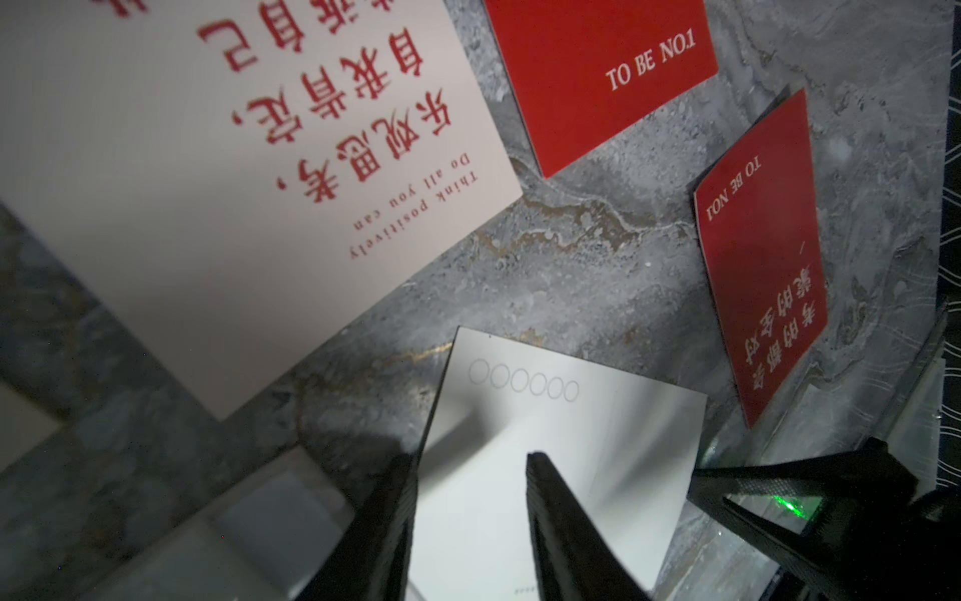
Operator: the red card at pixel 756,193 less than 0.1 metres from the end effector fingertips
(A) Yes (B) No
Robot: B
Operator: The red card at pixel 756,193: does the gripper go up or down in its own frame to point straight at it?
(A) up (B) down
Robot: A
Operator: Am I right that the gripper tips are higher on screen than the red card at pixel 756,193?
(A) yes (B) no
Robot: B
